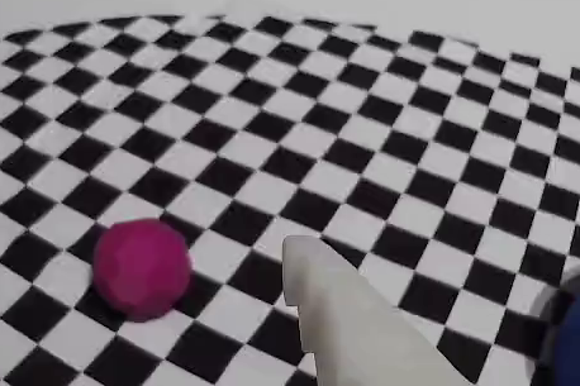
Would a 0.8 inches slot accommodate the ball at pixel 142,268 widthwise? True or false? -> false
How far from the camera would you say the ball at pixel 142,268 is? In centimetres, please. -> 22.0 centimetres
